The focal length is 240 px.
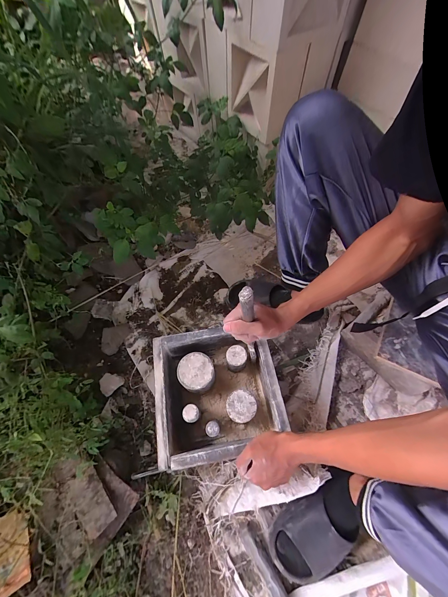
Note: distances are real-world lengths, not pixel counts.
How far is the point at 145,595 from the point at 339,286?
0.64 meters

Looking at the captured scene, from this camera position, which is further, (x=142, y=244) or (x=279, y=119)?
(x=279, y=119)

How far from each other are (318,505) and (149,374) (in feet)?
1.44

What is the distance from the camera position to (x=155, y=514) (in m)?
0.46

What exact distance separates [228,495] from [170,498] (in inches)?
4.56

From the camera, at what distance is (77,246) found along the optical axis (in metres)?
0.69

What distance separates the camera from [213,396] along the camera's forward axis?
0.54 m

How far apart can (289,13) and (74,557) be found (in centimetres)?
113.5

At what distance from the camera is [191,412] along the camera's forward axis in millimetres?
456

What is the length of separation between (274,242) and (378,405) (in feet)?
1.78

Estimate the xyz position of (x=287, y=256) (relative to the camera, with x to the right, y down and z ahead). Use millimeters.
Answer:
(139, -92, 523)

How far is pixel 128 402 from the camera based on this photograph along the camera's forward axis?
0.58m

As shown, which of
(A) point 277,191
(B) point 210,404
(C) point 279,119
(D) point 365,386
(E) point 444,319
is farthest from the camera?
(C) point 279,119

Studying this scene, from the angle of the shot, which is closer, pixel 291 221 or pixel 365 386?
pixel 291 221

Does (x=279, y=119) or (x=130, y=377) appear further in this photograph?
(x=279, y=119)

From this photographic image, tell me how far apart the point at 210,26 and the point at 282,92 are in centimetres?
31.5

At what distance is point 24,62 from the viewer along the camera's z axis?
1.976 feet

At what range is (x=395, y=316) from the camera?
0.52 metres

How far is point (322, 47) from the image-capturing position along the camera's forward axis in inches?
23.72

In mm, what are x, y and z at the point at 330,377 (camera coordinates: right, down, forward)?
(262, 195, 591)

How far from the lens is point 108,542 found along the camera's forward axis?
1.484 ft

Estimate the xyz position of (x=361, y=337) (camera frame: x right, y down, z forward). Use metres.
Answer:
(0.328, 0.092, 0.572)

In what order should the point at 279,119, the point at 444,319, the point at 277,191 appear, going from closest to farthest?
the point at 444,319, the point at 277,191, the point at 279,119
